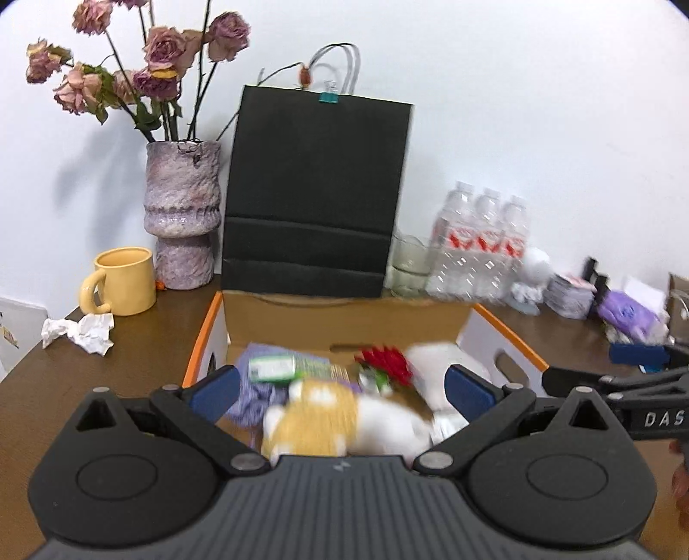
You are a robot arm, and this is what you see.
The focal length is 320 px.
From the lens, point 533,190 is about 0.58 m away.
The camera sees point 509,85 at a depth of 0.49 m.
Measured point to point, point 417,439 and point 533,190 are 0.59 m apart.
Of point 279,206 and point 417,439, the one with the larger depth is point 279,206.
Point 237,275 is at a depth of 0.47 m.
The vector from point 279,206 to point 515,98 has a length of 0.52 m.
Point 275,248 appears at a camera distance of 0.47 m.
